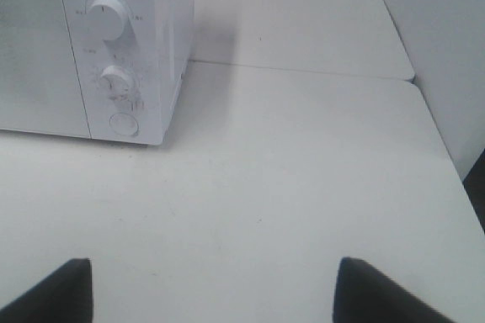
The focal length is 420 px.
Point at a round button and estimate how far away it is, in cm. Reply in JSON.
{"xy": [123, 123], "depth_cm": 52.1}
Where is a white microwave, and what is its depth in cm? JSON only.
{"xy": [83, 65], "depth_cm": 46.7}
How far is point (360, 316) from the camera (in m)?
0.104
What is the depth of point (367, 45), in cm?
79.3
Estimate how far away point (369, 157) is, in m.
0.572
